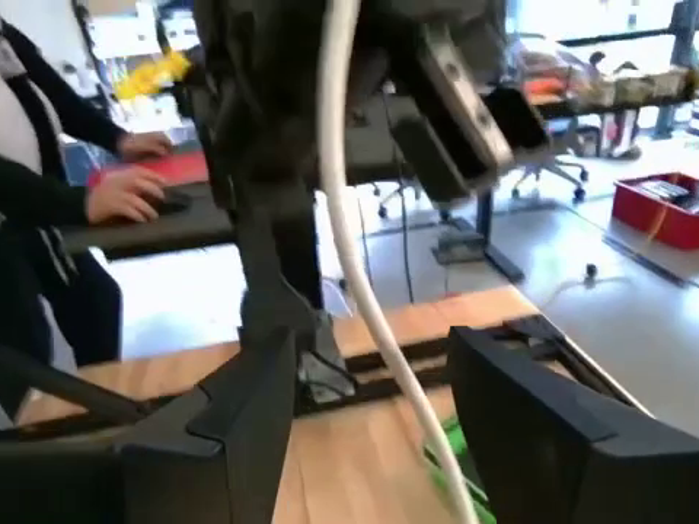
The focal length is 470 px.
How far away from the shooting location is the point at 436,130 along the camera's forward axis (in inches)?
5.61

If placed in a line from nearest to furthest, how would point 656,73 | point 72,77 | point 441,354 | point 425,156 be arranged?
point 425,156, point 441,354, point 656,73, point 72,77

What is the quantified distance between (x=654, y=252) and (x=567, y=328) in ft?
2.80

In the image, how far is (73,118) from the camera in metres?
1.02

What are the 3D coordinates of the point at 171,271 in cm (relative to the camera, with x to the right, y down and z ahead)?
(-96.4, 5.1, 250.0)

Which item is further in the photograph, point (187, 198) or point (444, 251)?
point (444, 251)

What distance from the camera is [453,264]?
243.8cm

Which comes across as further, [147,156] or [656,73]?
[656,73]

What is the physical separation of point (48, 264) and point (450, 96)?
124.2cm

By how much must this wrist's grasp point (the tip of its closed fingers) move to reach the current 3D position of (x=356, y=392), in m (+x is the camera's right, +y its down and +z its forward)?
(0.001, 0.141, 0.468)

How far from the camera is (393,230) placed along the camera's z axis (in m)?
2.82

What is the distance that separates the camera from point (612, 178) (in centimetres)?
330.6

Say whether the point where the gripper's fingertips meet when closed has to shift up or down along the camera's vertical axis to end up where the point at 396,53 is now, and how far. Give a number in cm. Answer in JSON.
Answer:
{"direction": "up", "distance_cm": 8.5}

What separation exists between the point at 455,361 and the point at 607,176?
12.296ft

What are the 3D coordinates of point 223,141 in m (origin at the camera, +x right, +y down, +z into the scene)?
(-0.067, -0.064, 0.246)

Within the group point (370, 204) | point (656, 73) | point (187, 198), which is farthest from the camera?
point (370, 204)

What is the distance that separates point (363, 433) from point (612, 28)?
3937mm

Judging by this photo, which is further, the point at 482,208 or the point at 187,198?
the point at 482,208

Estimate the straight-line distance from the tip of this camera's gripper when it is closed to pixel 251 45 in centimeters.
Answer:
14.3

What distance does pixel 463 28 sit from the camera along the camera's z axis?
6.28 inches

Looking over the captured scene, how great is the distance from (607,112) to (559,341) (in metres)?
1.73

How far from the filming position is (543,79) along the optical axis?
2.03 metres

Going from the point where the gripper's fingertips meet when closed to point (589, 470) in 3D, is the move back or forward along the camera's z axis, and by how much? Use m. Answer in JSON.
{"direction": "back", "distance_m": 0.051}

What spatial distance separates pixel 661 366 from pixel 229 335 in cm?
164.6

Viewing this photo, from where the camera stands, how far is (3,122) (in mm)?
824

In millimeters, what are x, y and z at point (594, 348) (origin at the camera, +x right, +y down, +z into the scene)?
(933, 330, 1822)

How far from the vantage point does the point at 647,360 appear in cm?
175.1
